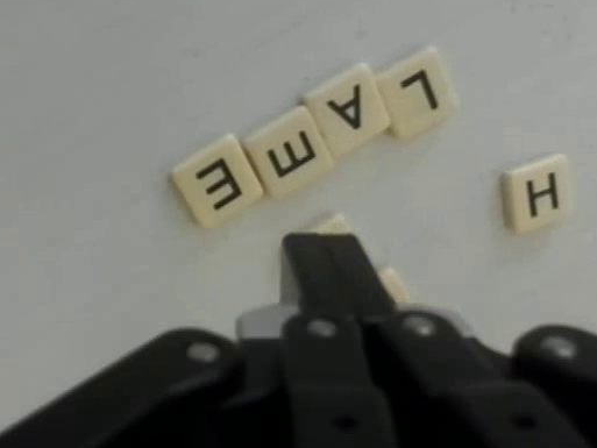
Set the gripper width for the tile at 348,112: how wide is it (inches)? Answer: roughly 0.7in
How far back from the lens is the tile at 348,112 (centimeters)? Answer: Roughly 22.0cm from the viewpoint.
